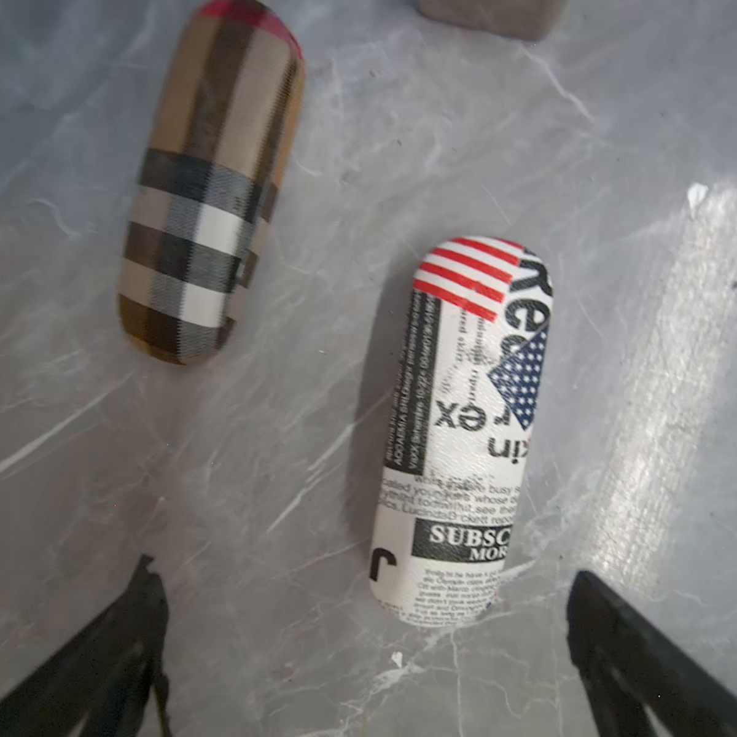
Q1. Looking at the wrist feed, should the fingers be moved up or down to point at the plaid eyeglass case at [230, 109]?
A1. Up.

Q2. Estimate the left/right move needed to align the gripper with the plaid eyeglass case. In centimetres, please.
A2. Left by 6.1 cm.

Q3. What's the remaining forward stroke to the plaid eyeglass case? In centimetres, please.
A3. Around 14.4 cm.

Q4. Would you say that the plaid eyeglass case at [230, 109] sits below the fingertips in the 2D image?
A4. No.

